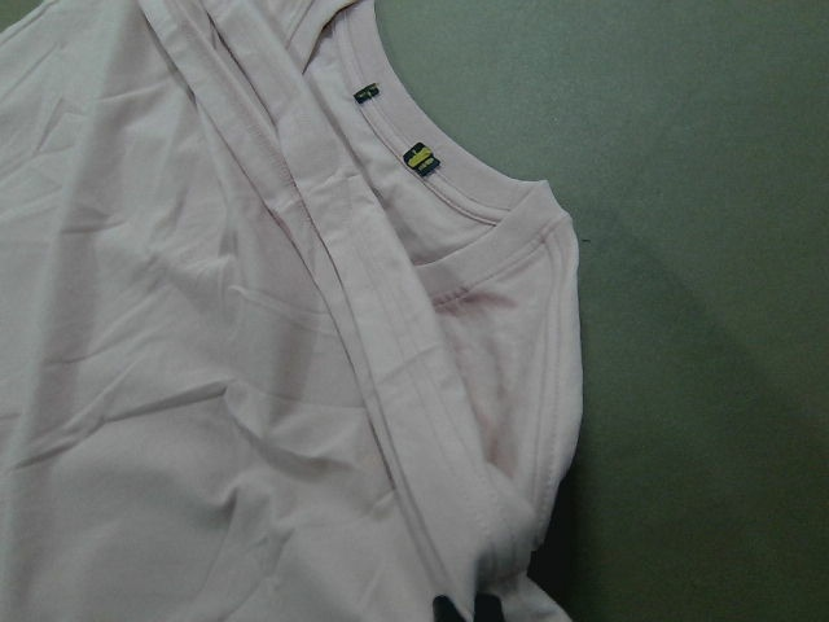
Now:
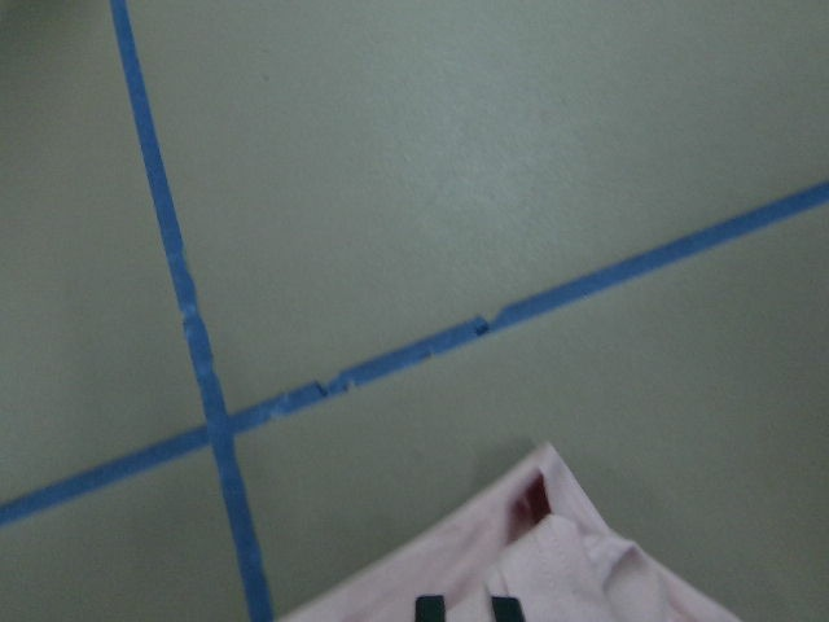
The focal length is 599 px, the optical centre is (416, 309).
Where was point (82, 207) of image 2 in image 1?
out of view
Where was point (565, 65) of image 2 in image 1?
out of view
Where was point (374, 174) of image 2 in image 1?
out of view
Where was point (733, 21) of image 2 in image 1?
out of view
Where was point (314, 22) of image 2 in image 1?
out of view
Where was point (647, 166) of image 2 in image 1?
out of view
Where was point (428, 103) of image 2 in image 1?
out of view
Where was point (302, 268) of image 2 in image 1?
out of view
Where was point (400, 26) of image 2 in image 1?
out of view
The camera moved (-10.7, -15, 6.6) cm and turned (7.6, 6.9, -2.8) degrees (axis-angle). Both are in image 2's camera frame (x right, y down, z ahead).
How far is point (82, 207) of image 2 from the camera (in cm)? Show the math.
In image 1: out of view, so can't triangulate
Estimated depth ≈ 32.7 cm
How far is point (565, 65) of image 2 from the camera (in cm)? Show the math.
In image 1: out of view, so can't triangulate
Estimated depth ≈ 33.1 cm
